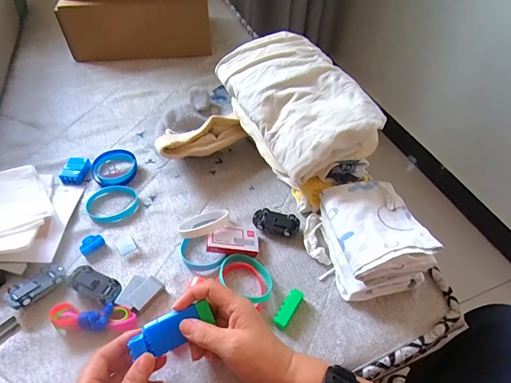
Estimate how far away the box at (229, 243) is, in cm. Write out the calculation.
Edges: (206, 237), (258, 242)
Physical size ≈ 7.0 cm
Apparent size = √((258 - 206)² + (242 - 237)²) = 52 px
Focal length ≈ 340 px
Depth = focal length × physical size / apparent size = 340 × 7.0 / 52 = 45.8 cm
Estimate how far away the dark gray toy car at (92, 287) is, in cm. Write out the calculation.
Edges: (70, 274), (117, 297)
Physical size ≈ 6.4 cm
Apparent size = √((117 - 70)² + (297 - 274)²) = 52 px
Depth = focal length × physical size / apparent size = 340 × 6.4 / 52 = 41.8 cm
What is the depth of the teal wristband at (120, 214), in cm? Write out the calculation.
Edges: (85, 205), (139, 205)
Physical size ≈ 7.9 cm
Apparent size = 139 - 85 = 54 px
Depth = focal length × physical size / apparent size = 340 × 7.9 / 54 = 49.7 cm
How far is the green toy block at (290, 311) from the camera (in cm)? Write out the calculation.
Edges: (299, 290), (277, 327)
Physical size ≈ 5.2 cm
Apparent size = √((299 - 277)² + (327 - 290)²) = 43 px
Depth = focal length × physical size / apparent size = 340 × 5.2 / 43 = 41.1 cm
